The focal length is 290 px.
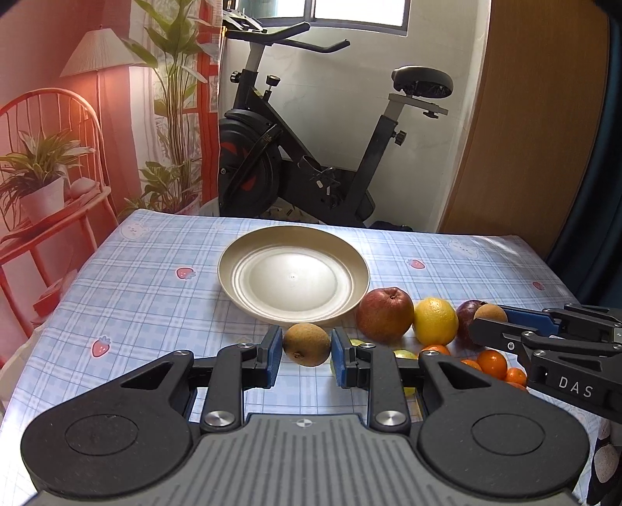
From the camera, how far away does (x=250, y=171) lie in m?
1.184

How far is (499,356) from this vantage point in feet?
0.857

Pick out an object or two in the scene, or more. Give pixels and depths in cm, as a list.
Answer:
- yellow citrus (435, 321): 28.5 cm
- red apple (385, 314): 29.0 cm
- blue checked cloth (156, 311): 32.0 cm
- plate (224, 269): 36.4 cm
- exercise bike (308, 158): 90.4 cm
- brown fruit (307, 343): 14.8 cm

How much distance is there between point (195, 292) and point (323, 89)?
1.167 m

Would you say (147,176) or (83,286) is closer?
(83,286)

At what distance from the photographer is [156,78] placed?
67.7 cm

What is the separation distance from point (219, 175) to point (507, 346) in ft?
4.200

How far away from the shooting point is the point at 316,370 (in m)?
0.284

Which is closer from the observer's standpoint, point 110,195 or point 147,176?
point 110,195

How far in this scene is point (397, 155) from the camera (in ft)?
3.903

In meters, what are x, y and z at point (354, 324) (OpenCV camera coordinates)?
(0.059, 0.074, 0.337)

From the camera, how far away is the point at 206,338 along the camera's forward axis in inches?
11.83

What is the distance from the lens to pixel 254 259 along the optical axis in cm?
40.3

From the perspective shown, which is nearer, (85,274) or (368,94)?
(85,274)

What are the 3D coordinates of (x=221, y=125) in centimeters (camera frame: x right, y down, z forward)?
(-36.2, -58.5, 111.3)

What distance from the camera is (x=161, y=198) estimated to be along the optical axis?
2.979 ft

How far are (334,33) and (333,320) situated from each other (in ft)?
4.090

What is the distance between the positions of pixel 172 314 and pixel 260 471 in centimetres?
31.9
